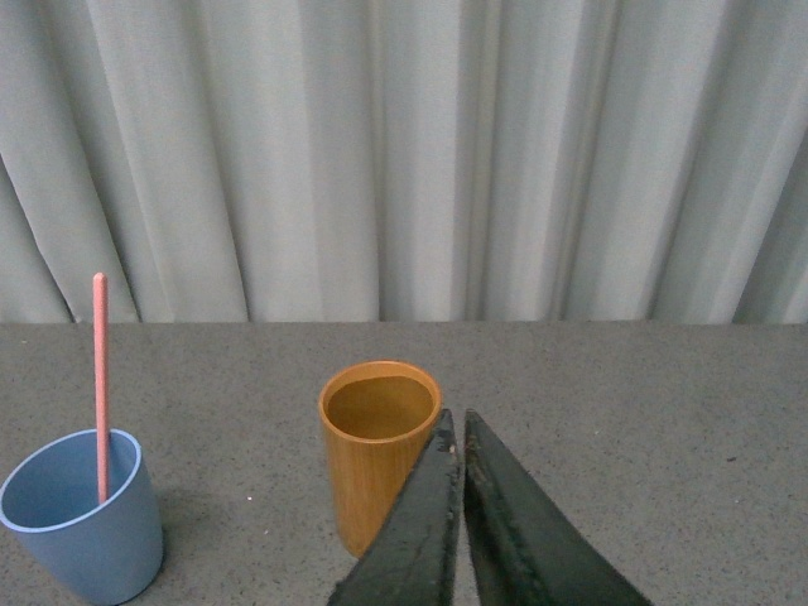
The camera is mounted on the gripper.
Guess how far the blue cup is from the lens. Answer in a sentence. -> Looking through the camera, the blue cup is about 30.4 centimetres away.
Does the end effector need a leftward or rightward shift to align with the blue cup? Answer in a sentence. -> With the gripper as reference, the blue cup sits to the left.
